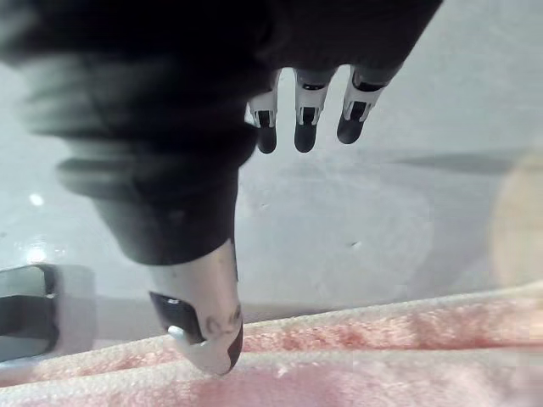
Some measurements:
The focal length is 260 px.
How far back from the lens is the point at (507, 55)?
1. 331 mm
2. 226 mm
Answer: 2
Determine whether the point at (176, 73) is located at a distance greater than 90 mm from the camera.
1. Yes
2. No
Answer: 2
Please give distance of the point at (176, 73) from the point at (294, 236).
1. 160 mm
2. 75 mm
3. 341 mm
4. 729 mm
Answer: 1
